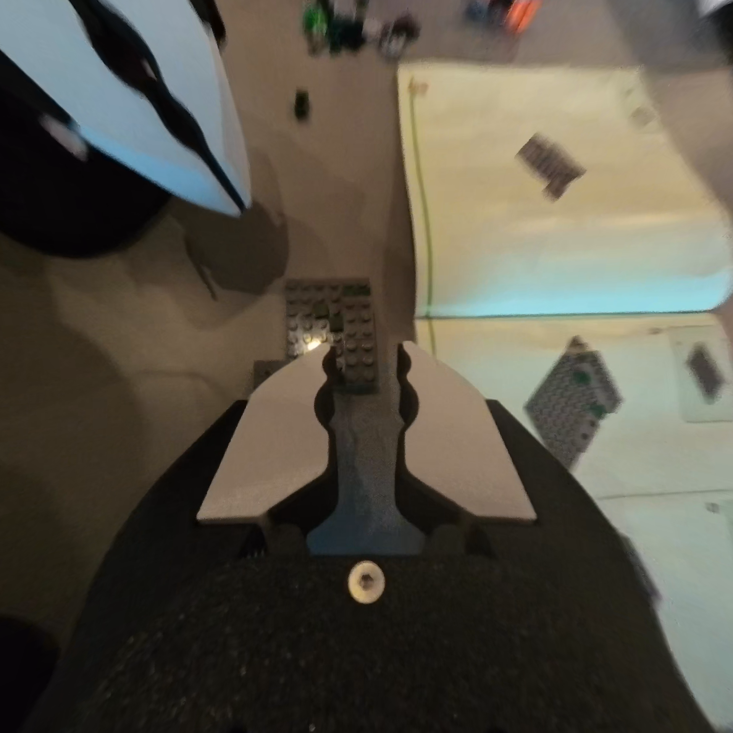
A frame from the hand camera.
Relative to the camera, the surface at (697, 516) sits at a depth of 6.3 inches.
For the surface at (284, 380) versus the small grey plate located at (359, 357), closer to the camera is the surface at (284, 380).
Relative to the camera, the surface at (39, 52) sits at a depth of 3.8 inches.
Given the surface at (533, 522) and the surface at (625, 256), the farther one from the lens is the surface at (625, 256).
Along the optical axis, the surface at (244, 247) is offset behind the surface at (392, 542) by 1.3 inches.
